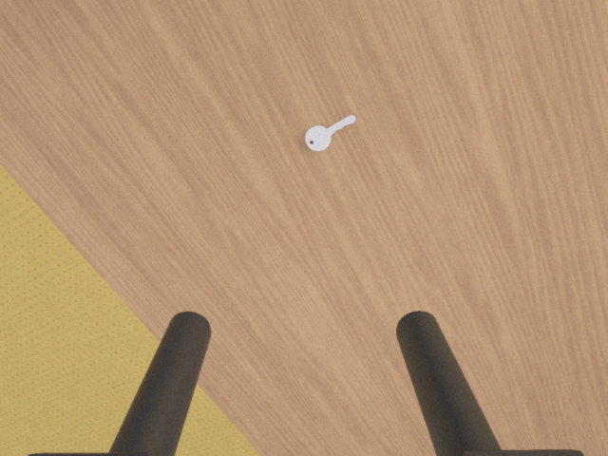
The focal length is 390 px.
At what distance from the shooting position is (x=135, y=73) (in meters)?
0.37

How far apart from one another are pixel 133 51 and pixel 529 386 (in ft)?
2.05

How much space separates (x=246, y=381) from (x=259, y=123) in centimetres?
36.3

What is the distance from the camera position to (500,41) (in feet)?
1.14

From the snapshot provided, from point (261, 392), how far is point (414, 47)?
48.0cm

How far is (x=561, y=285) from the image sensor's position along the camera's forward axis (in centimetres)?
45.7

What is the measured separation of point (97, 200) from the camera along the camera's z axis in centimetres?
43.7

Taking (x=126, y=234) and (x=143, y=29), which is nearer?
(x=143, y=29)

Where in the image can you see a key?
(325,133)

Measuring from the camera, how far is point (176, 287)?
485 mm

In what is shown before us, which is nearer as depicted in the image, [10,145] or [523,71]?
[523,71]

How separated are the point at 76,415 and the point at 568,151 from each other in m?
2.14

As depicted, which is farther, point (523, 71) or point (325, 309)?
point (325, 309)

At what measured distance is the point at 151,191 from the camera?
1.406ft

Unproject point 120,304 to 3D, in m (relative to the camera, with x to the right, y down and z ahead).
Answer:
(-0.705, 0.293, 1.493)

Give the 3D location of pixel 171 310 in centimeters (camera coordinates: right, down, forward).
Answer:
(-17.1, 10.6, 50.1)

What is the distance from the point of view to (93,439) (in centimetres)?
186.8

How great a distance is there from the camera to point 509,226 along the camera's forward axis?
42.7 cm
